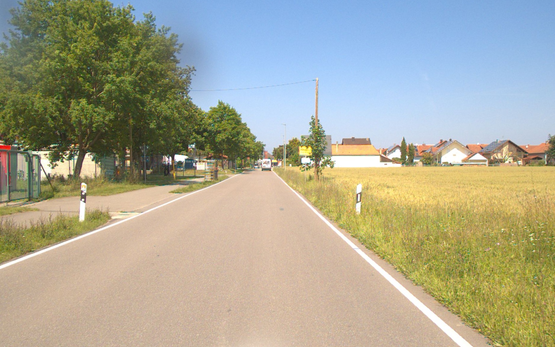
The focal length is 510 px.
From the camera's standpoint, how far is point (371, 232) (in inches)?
410

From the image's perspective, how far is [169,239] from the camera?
10.8 metres

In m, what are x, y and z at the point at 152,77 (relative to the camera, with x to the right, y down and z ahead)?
(-9.82, -7.21, 40.25)

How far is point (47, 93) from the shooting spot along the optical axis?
110 feet

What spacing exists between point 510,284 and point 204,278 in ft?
12.6

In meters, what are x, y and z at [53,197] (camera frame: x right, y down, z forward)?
(-9.70, 0.98, 22.33)

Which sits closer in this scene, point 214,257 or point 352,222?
point 214,257

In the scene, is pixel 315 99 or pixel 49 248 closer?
pixel 49 248

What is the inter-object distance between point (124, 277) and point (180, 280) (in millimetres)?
804

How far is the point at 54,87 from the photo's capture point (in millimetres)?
34194

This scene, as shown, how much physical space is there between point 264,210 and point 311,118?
20.9 meters

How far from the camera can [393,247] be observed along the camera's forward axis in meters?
8.71

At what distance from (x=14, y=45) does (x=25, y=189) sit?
60.6 feet

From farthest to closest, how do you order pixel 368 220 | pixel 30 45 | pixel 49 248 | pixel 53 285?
pixel 30 45, pixel 368 220, pixel 49 248, pixel 53 285

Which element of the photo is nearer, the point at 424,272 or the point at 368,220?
the point at 424,272

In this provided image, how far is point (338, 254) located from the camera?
9099 millimetres

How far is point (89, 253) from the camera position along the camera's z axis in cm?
907

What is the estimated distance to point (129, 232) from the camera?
11775mm

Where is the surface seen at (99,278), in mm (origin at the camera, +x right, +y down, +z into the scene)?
(-2409, 1354, 6981)

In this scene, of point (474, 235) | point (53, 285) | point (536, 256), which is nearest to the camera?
point (53, 285)

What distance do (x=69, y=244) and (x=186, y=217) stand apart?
17.8ft

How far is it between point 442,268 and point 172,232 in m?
6.70

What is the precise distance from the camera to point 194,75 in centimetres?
5813
